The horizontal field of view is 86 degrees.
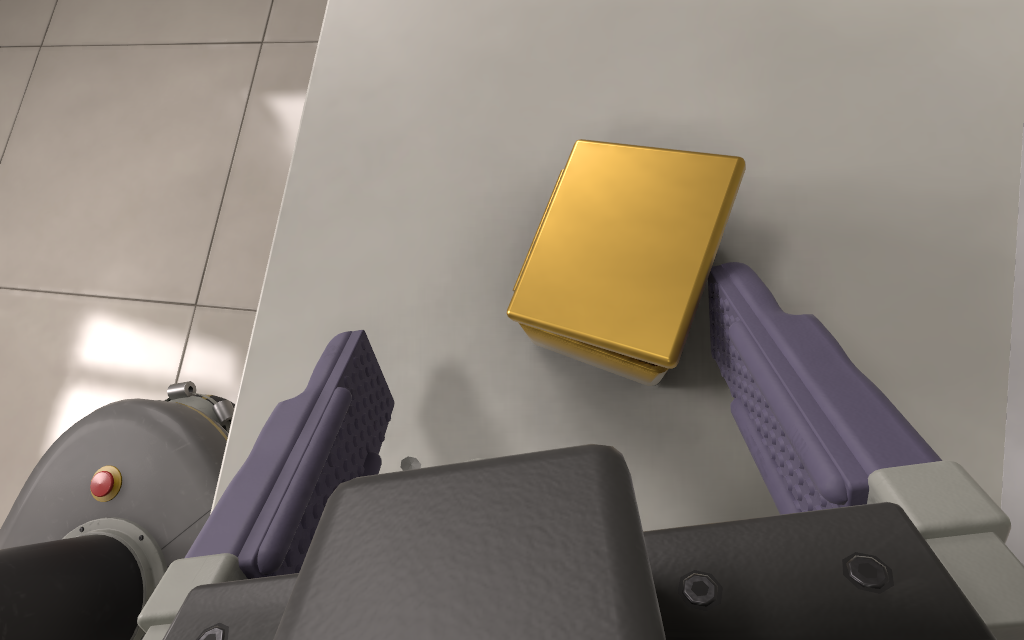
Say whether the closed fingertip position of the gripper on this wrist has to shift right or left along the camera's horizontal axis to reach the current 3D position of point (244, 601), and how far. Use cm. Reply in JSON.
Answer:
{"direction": "left", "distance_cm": 4.4}

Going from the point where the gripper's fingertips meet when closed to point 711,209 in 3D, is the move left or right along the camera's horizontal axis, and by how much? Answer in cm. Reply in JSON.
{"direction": "right", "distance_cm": 4.3}

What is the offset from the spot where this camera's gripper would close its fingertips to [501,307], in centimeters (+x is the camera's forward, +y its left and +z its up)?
(3.7, 1.1, 1.0)

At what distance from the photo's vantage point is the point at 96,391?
1.088 metres

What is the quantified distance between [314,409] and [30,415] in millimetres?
1347

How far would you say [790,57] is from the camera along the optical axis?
19.8cm

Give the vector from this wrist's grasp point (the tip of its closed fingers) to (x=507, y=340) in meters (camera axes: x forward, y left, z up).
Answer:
(0.033, 0.009, -0.001)

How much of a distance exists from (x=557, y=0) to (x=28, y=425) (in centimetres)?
135.7

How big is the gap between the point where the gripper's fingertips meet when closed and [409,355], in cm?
5.9

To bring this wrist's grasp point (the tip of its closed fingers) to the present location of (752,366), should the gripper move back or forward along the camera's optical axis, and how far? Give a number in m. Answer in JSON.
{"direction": "back", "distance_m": 0.048}

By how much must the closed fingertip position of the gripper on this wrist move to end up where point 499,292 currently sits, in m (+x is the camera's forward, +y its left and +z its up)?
(0.038, 0.012, 0.016)

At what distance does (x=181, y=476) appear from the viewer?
0.733 m

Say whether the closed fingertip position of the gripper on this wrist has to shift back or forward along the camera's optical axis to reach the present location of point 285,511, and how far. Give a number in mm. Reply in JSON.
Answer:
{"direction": "back", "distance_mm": 56}

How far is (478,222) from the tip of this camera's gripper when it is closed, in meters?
0.065

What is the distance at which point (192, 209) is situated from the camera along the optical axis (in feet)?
3.770

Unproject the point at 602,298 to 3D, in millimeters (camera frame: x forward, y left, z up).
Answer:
(144, -24, 6)

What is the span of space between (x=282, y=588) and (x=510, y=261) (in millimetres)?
139

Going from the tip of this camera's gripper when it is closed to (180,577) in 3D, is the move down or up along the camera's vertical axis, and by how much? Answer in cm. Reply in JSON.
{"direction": "down", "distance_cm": 3.7}

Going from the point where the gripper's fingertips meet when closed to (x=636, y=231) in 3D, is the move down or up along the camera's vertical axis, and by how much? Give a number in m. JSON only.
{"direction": "up", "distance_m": 0.029}

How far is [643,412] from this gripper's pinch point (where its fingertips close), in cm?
4.7
